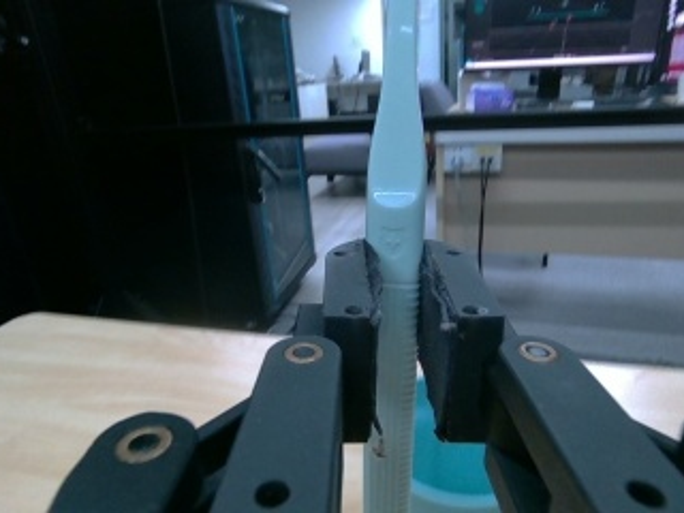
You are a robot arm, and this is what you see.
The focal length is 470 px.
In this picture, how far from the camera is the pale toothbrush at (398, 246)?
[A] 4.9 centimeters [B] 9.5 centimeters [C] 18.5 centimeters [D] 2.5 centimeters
B
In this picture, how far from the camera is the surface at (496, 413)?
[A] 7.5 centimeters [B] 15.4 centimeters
A
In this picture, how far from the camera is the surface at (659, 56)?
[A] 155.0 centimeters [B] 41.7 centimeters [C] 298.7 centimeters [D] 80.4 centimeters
A
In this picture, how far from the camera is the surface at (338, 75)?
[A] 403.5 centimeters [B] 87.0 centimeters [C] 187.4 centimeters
A
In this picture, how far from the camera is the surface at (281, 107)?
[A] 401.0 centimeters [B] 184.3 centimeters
B
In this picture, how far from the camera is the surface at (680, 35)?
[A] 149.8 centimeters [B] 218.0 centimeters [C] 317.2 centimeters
A
